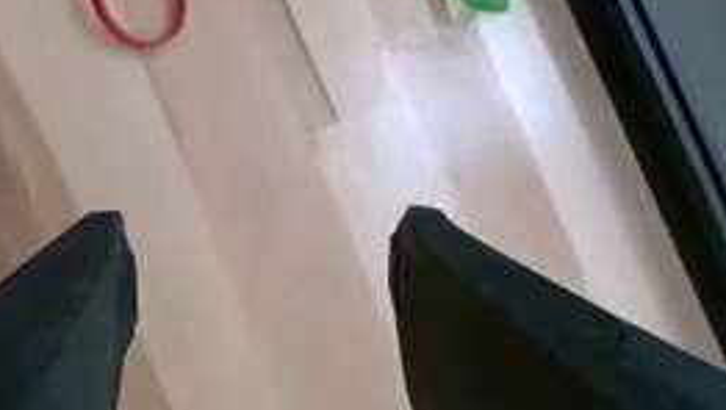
Depth check: is point (336,369) in front of point (719,181) from the camera's point of view?
(A) No
(B) Yes
Answer: (B)
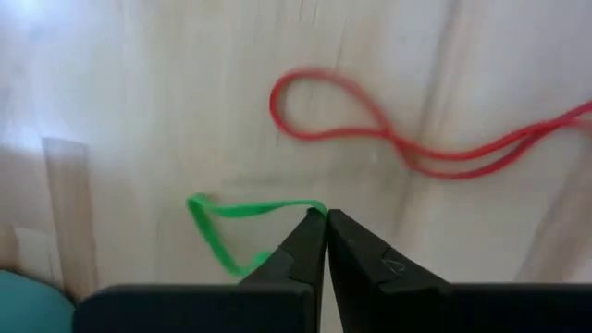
Depth check: is point (561,197) in front of point (203,280) from the camera's point of view?
(A) Yes
(B) No
Answer: (A)
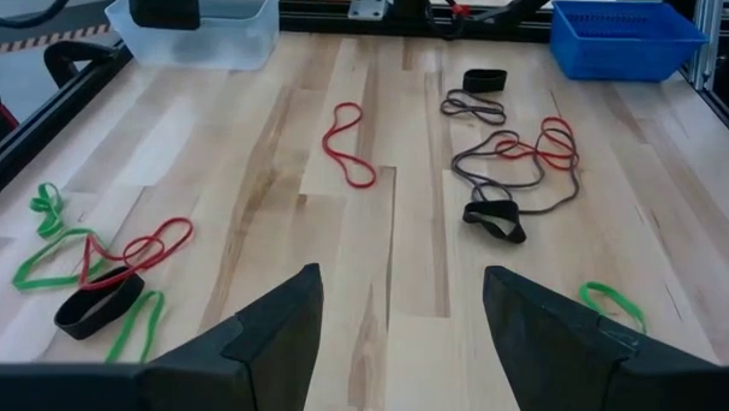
Depth check: is point (266,95) in front of point (567,304) from the camera's point of view?
(A) Yes
(B) No
Answer: (B)
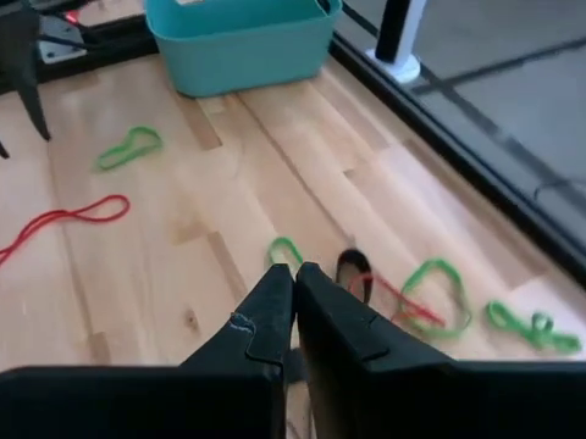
Depth check: is point (225,49) in front of point (340,51) from the camera's point of view?
(A) No
(B) Yes
Answer: (B)
